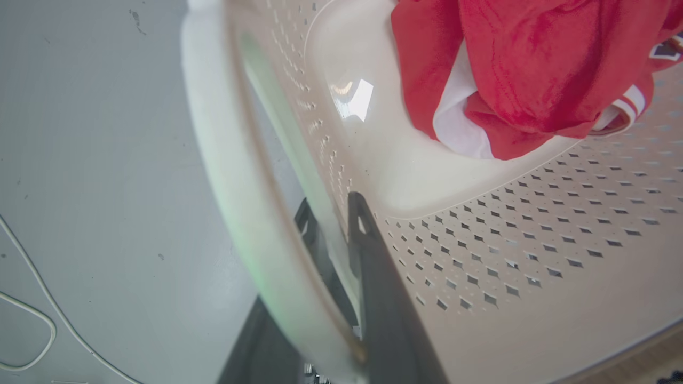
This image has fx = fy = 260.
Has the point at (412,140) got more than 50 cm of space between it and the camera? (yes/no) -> no
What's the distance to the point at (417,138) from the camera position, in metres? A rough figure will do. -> 0.26 m
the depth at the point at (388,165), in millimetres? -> 259 mm
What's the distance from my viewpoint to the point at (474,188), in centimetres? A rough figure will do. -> 26 cm
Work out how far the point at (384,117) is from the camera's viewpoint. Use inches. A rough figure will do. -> 10 in
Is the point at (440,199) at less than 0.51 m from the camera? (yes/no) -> yes
